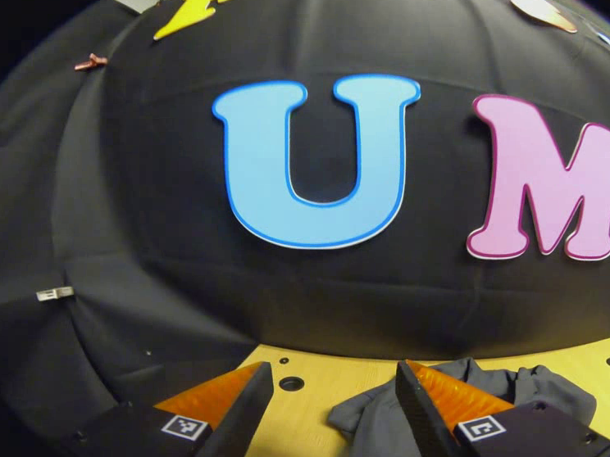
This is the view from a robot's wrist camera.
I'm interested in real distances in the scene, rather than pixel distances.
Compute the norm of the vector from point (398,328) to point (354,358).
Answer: approximately 16.5 centimetres
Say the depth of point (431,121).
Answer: approximately 33.1 centimetres
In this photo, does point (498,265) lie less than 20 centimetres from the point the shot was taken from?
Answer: nope
